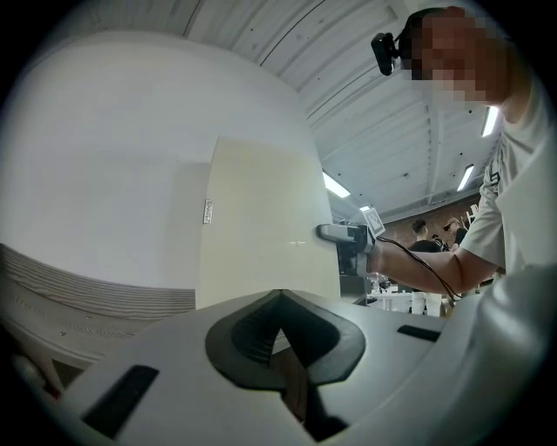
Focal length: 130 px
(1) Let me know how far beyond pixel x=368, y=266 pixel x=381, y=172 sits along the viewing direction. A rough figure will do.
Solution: Roughly 185 centimeters.
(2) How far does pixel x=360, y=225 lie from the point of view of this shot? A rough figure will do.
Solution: Roughly 26 centimeters.
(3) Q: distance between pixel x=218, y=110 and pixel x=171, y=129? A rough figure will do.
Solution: Roughly 19 centimeters.
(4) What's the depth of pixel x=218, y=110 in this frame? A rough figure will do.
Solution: Roughly 33 centimeters.
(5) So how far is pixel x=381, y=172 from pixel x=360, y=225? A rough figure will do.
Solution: Roughly 280 centimeters.
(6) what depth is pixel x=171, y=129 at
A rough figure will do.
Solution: Roughly 23 centimeters.
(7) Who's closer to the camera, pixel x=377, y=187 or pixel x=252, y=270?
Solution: Pixel x=252, y=270.
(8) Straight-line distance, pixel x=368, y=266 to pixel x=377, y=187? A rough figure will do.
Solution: Roughly 331 centimeters.
